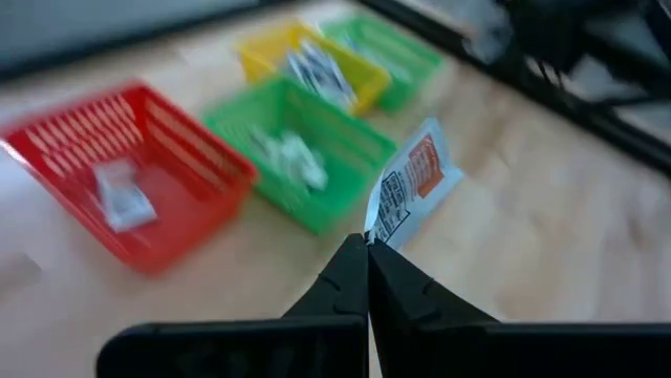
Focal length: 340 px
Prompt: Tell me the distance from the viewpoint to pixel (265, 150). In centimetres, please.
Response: approximately 34.0 centimetres

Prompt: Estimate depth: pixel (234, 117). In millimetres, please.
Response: approximately 328 millimetres

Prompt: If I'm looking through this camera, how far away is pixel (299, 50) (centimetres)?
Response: approximately 45.2 centimetres

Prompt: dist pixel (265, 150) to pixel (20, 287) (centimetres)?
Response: approximately 21.1 centimetres

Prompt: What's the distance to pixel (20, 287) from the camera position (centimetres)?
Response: approximately 23.0 centimetres

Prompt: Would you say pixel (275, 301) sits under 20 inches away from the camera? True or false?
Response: true

